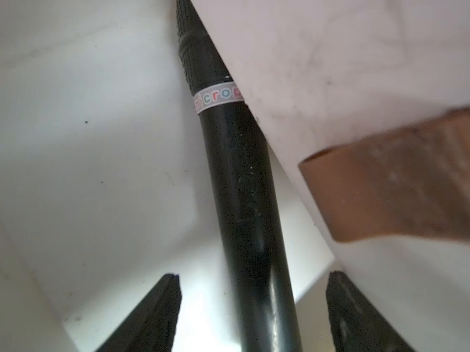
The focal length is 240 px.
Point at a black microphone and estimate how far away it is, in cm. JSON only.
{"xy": [237, 154], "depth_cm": 11.2}
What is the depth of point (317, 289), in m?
0.15
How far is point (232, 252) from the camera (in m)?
0.12
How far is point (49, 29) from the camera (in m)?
0.13
